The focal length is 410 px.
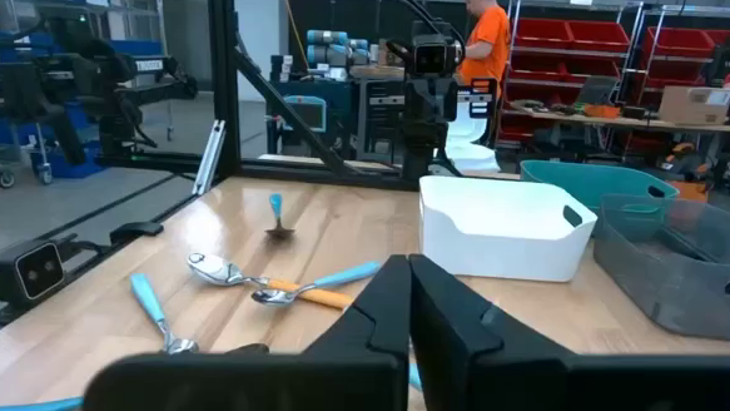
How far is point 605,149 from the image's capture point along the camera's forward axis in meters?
3.28

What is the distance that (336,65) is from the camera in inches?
109.99

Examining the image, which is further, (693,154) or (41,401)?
(693,154)

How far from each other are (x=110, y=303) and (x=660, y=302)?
0.53m

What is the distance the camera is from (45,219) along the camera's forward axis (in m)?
2.78

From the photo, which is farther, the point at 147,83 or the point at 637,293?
the point at 147,83

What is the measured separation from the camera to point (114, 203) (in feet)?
9.26

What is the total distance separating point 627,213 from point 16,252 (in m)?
0.71

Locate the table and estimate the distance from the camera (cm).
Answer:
(365, 236), 56.6 cm

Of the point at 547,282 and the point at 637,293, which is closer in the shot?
the point at 637,293

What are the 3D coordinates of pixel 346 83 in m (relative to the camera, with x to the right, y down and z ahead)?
(-0.123, -0.802, 2.659)

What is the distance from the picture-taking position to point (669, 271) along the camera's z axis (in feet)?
1.25

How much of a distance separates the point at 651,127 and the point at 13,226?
13.921 feet

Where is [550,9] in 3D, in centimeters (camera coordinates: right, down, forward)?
(184.6, -195.3, 398.5)

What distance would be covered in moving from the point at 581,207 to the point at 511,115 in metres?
3.62

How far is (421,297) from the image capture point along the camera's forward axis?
0.09 m

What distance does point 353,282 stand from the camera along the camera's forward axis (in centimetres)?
45.2

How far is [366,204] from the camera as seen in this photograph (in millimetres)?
674
